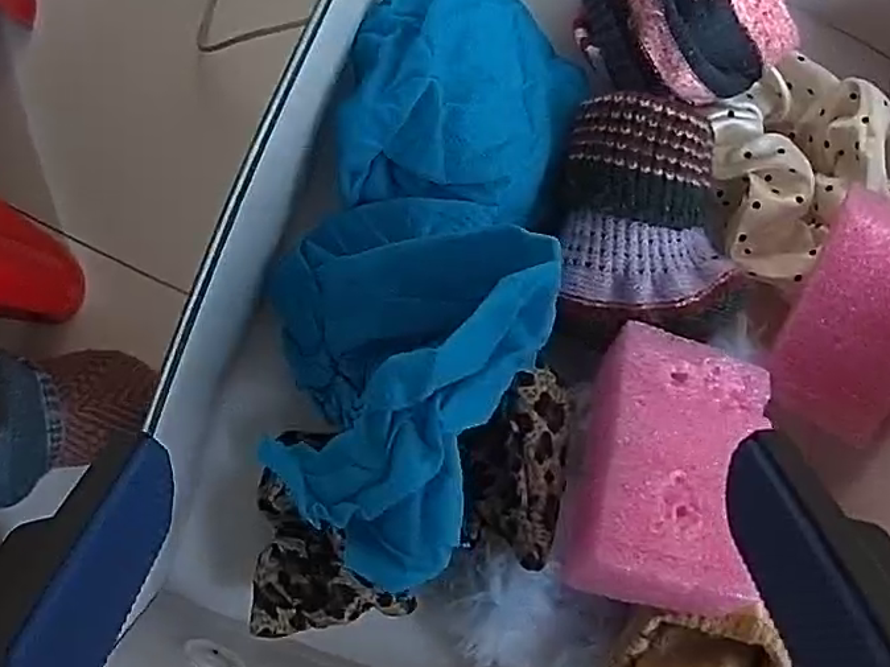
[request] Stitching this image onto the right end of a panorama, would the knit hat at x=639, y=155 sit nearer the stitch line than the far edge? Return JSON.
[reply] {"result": "no"}
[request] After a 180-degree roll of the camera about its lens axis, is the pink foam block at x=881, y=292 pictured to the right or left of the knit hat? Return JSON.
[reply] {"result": "left"}
